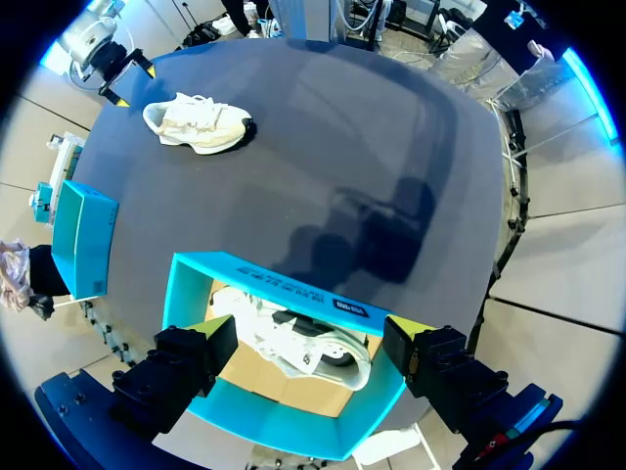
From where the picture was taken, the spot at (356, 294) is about 15 inches away.
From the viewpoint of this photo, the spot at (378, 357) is 14 inches away.
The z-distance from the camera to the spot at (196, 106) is 12 inches.
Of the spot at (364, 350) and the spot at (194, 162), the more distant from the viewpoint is the spot at (194, 162).
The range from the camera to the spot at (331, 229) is 15 inches.
